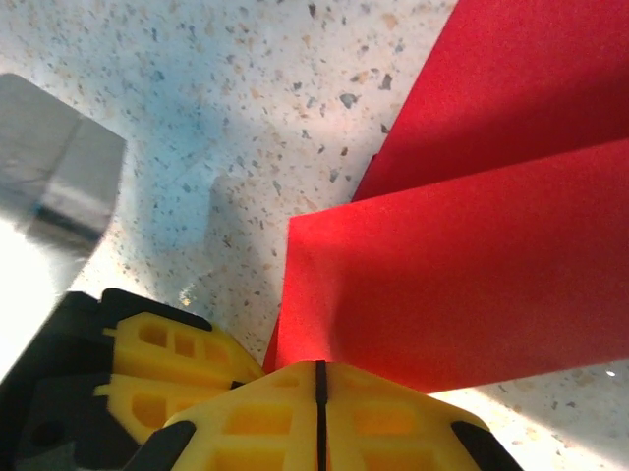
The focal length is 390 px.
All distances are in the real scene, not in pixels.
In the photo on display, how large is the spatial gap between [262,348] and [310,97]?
3.47 inches

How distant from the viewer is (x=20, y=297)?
64mm

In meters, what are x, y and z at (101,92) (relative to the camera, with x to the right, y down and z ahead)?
(-0.081, -0.056, 0.145)

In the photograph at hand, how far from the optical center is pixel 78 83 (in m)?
0.153

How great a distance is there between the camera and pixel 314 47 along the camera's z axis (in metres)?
0.088

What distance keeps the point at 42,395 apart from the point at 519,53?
0.399ft

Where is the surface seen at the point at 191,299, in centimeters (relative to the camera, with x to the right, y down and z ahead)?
(-5.1, 2.4, 15.6)

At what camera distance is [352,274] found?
0.092 m

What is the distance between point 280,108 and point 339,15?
0.026 meters

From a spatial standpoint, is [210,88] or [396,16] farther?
[210,88]

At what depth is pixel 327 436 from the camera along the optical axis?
0.060m

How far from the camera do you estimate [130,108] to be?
5.41 inches

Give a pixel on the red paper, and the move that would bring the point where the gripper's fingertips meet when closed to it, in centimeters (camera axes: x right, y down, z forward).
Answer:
(461, 275), offset (2.9, -2.7, -1.3)

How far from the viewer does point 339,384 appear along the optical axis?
0.077m

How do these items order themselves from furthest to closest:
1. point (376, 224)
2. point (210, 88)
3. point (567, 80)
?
point (210, 88)
point (376, 224)
point (567, 80)

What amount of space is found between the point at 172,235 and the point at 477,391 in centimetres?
11.6

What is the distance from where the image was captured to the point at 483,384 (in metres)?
0.088

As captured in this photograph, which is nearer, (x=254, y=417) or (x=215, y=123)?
(x=254, y=417)
